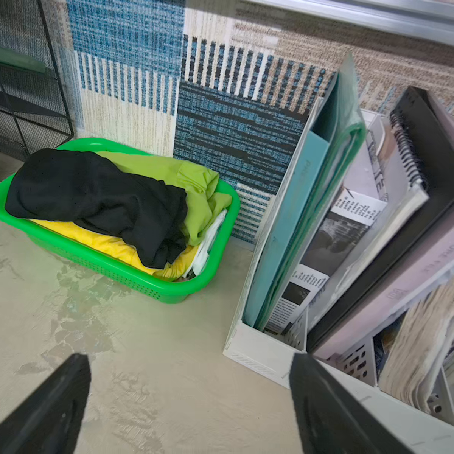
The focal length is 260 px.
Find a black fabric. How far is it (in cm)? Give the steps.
Position in the image: (72, 186)
Endpoints: (18, 171), (182, 233)
Apparent span = √((182 − 18)² + (233 − 171)²) = 175 px
Physical span ≈ 25.3 cm
Distance from the camera = focal length × physical span ÷ apparent span = 260 × 25.3 ÷ 175 = 37.6 cm
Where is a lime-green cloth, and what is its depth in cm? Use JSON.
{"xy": [184, 174], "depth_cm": 45.7}
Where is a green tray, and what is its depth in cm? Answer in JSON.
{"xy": [171, 292], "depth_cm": 32.8}
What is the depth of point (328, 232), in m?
0.27
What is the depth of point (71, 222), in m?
0.38
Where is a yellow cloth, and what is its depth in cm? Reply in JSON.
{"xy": [110, 244], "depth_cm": 36.2}
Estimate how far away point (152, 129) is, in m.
0.51
